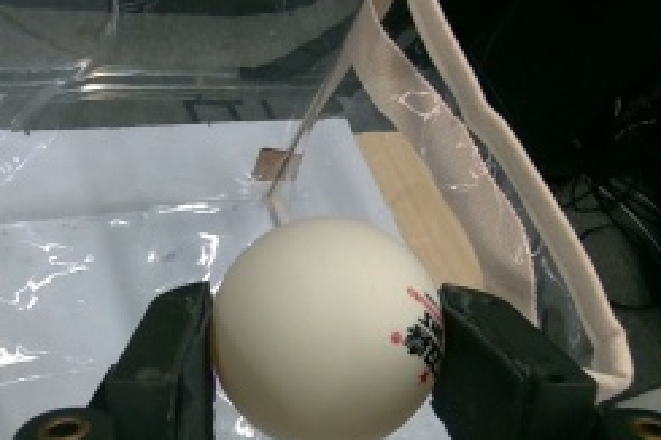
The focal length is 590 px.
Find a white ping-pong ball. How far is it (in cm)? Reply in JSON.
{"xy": [327, 330], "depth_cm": 8.0}
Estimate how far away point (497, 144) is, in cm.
18.9
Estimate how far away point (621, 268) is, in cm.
153.1
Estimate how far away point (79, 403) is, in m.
0.305
